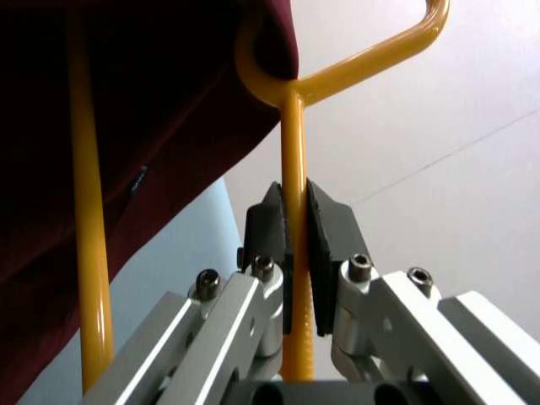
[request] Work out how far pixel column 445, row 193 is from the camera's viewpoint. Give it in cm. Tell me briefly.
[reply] 67.1 cm, roughly.
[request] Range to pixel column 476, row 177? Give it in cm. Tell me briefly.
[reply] 67.9 cm or so.
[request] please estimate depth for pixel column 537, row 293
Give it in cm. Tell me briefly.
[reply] Estimated at 56.9 cm.
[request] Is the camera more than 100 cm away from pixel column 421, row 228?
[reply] No.
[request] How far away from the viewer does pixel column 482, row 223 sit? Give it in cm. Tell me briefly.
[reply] 63.5 cm.
